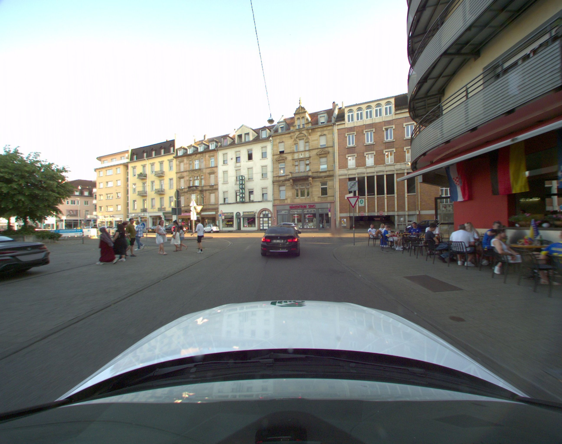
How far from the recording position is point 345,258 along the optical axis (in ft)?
28.9

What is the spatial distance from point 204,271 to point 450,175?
32.6ft

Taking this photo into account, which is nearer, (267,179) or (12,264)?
(12,264)

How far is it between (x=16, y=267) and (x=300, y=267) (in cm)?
838

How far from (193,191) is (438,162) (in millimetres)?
42068

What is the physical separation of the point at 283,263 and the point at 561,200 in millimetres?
35276

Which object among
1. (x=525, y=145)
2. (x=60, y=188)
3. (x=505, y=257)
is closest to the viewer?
(x=505, y=257)

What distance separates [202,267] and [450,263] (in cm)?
844

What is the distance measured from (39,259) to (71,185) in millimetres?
15442

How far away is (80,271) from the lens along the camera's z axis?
733 centimetres

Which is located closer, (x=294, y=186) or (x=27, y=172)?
(x=27, y=172)

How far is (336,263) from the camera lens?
7877mm

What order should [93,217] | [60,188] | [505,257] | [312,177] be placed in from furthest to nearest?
1. [93,217]
2. [312,177]
3. [60,188]
4. [505,257]

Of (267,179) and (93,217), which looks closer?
(267,179)

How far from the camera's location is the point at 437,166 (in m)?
6.89

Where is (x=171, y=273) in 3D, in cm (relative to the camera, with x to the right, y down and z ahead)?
(-376, 172, 698)

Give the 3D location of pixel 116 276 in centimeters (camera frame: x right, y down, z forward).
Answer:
(-540, 175, 675)

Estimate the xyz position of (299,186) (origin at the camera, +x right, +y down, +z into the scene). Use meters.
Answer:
(2.39, -5.55, 35.12)

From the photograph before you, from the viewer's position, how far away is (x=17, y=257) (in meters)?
6.15

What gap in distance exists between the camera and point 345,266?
7.28 m

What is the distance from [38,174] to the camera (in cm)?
1552

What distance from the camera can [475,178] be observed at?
293 inches

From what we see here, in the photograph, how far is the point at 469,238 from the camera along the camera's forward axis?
6.26m
